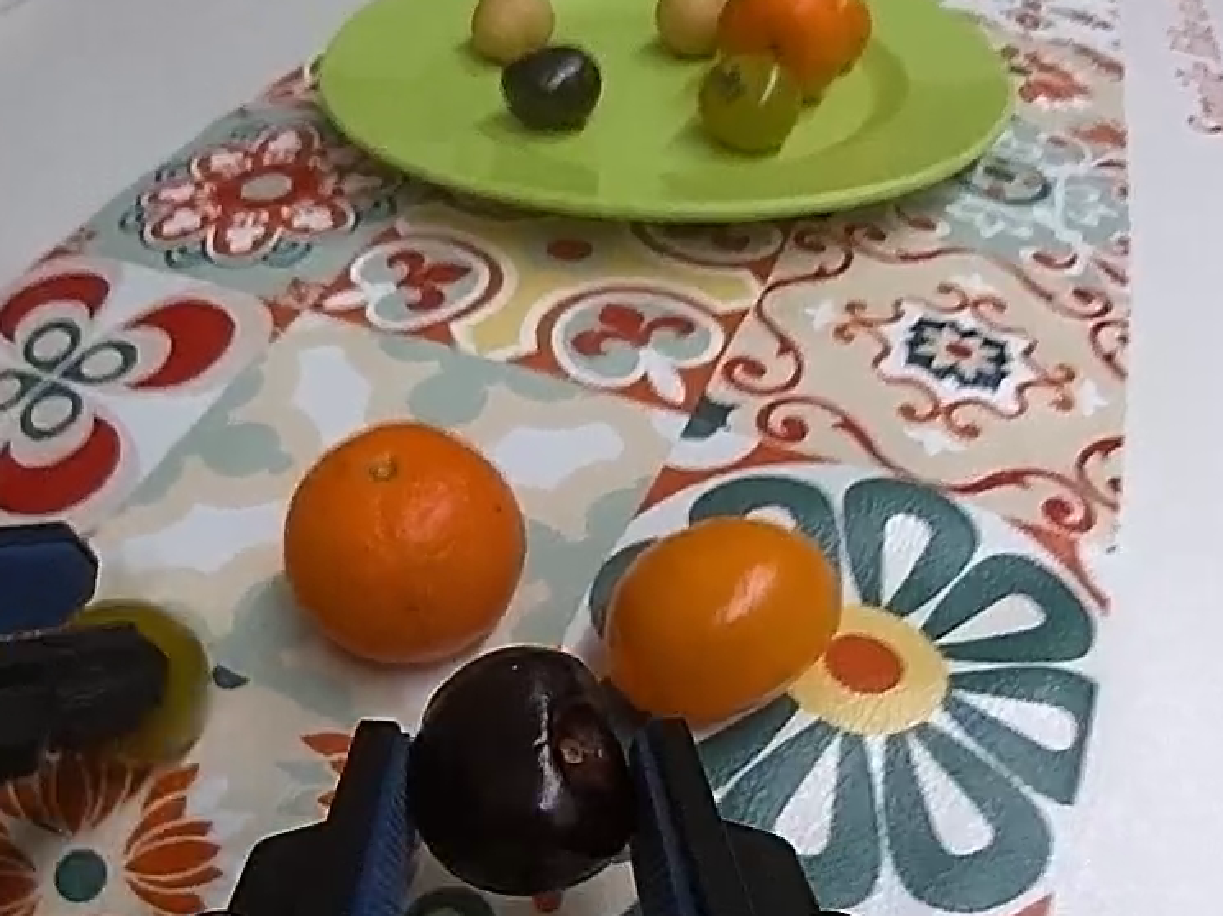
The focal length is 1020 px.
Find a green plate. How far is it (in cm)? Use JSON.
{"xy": [409, 89], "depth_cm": 29.7}
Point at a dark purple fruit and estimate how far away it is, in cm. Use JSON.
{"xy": [519, 785], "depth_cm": 10.6}
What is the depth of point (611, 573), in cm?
17.9
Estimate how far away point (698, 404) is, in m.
0.207
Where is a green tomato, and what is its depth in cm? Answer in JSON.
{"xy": [747, 104], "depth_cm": 25.3}
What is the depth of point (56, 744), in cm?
12.5
